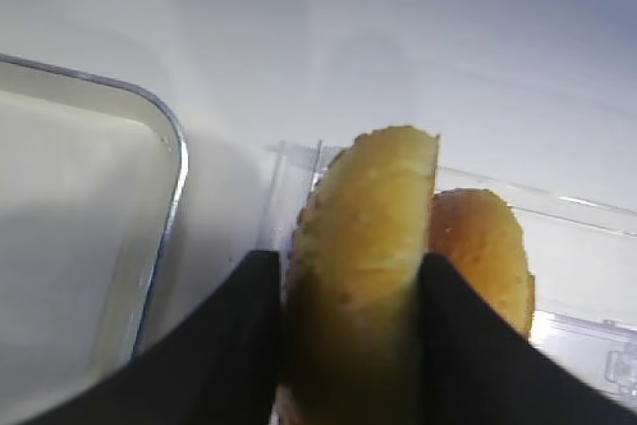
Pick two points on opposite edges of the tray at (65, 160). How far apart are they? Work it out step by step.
Physical span ~ 12.6 cm
Edges: (64, 69), (64, 385)
Span in pixels = 385 - 69 = 316 px
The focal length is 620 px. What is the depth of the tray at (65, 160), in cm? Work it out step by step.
Distance = focal length * physical span / span in pixels = 620 * 12.6 / 316 = 24.7 cm
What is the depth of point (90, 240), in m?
0.26
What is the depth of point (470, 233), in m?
0.19
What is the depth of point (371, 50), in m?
0.28
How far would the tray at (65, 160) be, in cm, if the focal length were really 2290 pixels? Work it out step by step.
Distance = focal length * physical span / span in pixels = 2290 * 12.6 / 316 = 91.3 cm
